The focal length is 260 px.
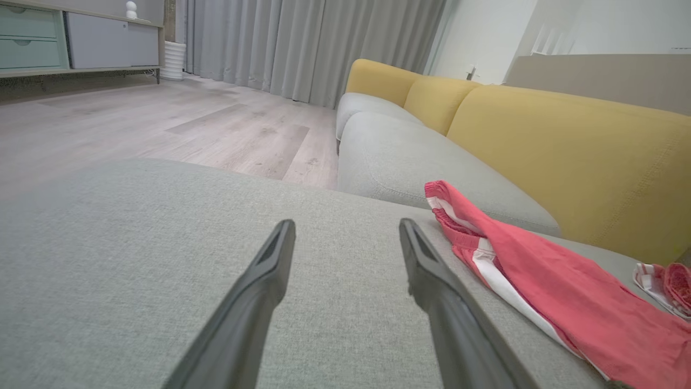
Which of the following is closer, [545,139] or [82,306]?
[82,306]

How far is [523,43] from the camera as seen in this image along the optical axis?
1.57 metres

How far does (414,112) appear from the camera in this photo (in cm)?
225.1

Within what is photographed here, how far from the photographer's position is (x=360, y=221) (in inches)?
13.21

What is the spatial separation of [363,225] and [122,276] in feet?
0.77

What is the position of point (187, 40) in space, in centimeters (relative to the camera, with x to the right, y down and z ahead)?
(-193.9, -203.7, 314.4)

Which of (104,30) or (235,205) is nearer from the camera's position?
(235,205)

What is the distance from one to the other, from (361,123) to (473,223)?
996 millimetres

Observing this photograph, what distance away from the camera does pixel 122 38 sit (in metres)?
1.84

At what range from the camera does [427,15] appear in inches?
122.61

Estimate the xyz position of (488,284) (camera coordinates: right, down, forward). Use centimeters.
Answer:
(14.7, 8.1, 26.7)

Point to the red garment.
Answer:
[566, 303]

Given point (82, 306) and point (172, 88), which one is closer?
point (82, 306)

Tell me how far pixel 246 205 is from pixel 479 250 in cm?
27.1

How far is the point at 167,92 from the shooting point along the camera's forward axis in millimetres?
2201

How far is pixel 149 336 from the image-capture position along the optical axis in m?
0.16

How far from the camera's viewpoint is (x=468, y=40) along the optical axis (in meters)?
2.28

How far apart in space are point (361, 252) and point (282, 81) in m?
3.65
